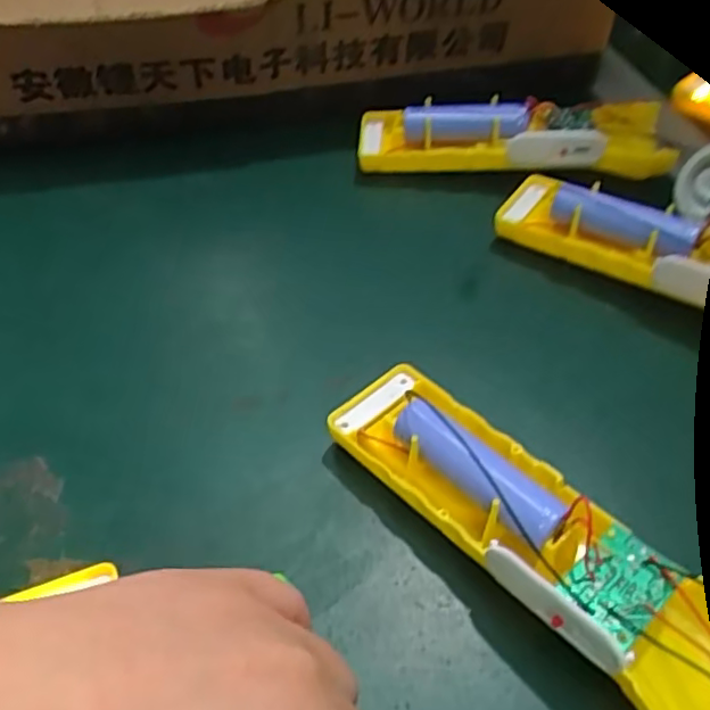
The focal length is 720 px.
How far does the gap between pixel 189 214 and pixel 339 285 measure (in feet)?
0.302

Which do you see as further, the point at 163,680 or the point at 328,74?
the point at 328,74

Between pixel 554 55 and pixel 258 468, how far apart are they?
294mm

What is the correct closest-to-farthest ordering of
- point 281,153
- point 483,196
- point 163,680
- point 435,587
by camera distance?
point 163,680 < point 435,587 < point 483,196 < point 281,153

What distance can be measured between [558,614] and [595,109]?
0.276 meters

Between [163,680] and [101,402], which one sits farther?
[101,402]

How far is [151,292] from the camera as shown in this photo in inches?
13.41

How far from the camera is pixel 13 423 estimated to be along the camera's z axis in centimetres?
28.9

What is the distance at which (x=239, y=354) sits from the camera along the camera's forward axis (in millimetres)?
311

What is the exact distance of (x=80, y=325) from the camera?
33.1 centimetres

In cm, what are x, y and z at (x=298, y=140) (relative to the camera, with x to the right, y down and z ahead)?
(-3.2, -12.2, 41.1)

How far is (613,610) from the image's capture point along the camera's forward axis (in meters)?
0.212

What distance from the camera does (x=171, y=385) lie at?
0.302 metres

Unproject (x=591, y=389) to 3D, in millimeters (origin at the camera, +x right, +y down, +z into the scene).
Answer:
(98, 14, 299)

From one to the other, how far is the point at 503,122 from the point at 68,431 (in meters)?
0.254

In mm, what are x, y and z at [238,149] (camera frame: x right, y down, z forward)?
(-67, -118, 416)

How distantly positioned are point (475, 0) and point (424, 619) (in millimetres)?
310

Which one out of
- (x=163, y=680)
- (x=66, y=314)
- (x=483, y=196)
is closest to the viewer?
(x=163, y=680)

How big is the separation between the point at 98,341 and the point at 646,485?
23.7 cm

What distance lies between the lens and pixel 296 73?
0.401 m

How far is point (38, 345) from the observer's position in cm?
32.4

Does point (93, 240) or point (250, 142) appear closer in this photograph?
point (93, 240)

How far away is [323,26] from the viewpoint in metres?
0.385
